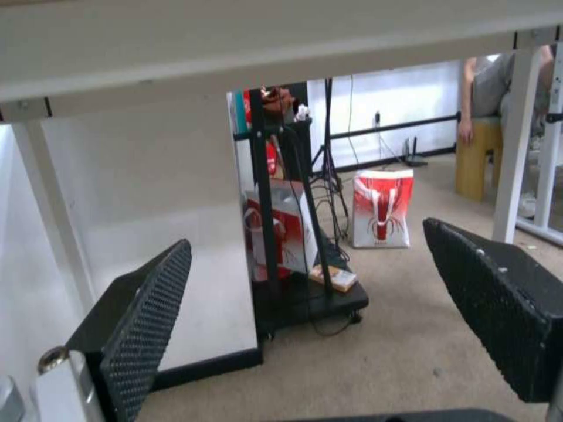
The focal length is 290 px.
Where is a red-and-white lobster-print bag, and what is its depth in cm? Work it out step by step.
Location: (382, 192)
Edges: (353, 207), (408, 209)
Span in the image = sqrt((408 - 353)^2 + (209 - 207)^2) = 55 px
True span: about 26.7 cm
Depth = focal length * true span / span in the image = 290 * 26.7 / 55 = 140.8 cm
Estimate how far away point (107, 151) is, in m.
0.749
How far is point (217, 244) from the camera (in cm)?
85.0
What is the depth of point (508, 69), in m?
1.608
